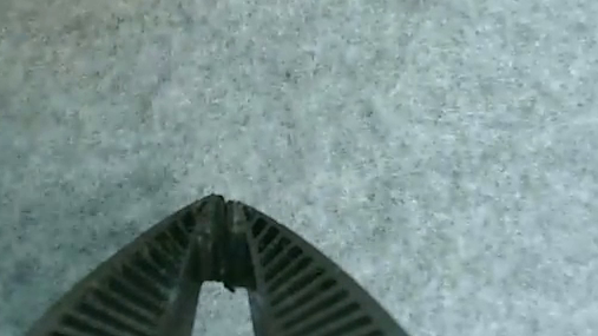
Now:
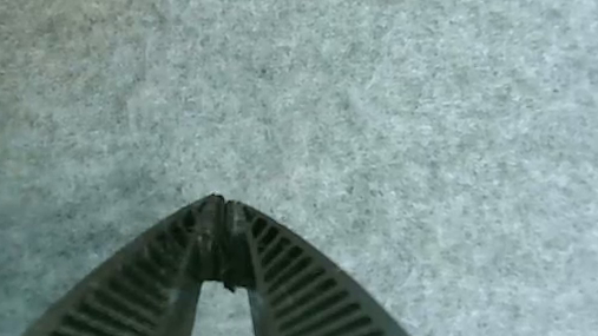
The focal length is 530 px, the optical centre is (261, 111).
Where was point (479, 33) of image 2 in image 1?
[505, 44]
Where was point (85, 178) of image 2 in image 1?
[109, 176]
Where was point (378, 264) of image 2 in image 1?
[397, 273]
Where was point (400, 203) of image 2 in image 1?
[421, 212]
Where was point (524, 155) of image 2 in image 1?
[547, 168]
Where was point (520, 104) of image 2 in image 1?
[545, 117]
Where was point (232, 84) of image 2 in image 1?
[257, 87]
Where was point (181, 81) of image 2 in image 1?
[205, 83]
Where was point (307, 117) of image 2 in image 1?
[330, 123]
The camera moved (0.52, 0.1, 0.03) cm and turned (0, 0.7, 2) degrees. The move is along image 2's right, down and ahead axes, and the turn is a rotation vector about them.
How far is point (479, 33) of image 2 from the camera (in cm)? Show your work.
Same point in image 1: (505, 44)
Lens distortion: small
Corrected for the turn = (505, 44) rotated by (0, -0.7, -2) degrees = (495, 36)
Disparity in x = 495 - 479 = 16 px
Pixels from centre = 495 - 261 = 234 px
Depth = (focal length × move right - pixels from centre × move ahead) / disparity = (530 × 0.52 - 234 × 0.03) / 16 = (275.6 - 7.02) / 16 = 268.58 / 16 = 16.8 cm
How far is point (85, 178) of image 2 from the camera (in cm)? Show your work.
Same point in image 1: (109, 176)
Lens distortion: small
Corrected for the turn = (109, 176) rotated by (0, -0.7, -2) degrees = (104, 182)
Disparity in x = 104 - 85 = 19 px
Pixels from centre = 104 - 261 = -157 px
Depth = (focal length × move right - pixels from centre × move ahead) / disparity = (530 × 0.52 - (-157) × 0.03) / 19 = (275.6 - (-4.71)) / 19 = 280.31 / 19 = 14.8 cm
